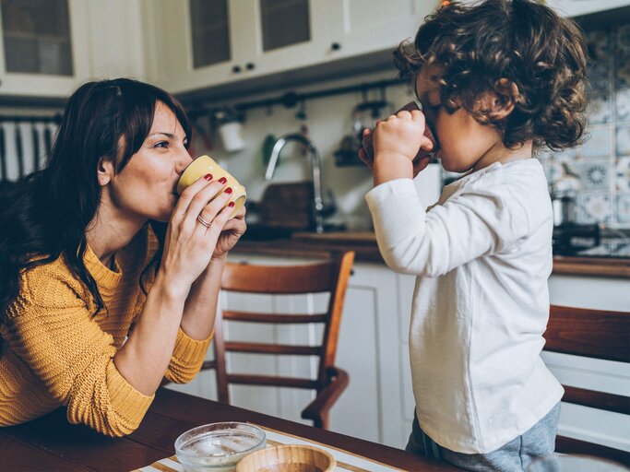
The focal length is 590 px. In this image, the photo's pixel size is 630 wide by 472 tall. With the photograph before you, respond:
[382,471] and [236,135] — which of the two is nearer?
[382,471]

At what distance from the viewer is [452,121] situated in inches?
32.4

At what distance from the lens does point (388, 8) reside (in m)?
2.10

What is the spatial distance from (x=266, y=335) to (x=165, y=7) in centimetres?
186

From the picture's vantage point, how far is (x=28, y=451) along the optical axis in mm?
790

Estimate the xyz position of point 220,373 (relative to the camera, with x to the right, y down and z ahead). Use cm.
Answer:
(-23, 34, 145)

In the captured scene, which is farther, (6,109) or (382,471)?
(6,109)

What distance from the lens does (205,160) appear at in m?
0.93

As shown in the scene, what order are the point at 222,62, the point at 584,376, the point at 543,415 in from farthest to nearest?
the point at 222,62 → the point at 584,376 → the point at 543,415

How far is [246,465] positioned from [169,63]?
279cm

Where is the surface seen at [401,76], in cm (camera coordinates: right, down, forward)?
(14, -27, 98)

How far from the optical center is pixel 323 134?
273 centimetres

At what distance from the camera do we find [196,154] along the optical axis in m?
3.33

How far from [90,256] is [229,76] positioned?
1.88 metres

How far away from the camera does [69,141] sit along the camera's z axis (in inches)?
38.3

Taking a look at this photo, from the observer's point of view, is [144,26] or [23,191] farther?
[144,26]

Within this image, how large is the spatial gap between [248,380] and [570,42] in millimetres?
1058

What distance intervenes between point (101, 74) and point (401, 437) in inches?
90.0

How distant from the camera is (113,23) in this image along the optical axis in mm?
3098

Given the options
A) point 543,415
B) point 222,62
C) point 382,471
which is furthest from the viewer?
point 222,62

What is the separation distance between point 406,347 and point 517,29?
1.26 metres

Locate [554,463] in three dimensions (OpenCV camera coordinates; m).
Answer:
(0.16, 0.15, 0.39)

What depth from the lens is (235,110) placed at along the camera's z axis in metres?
3.05
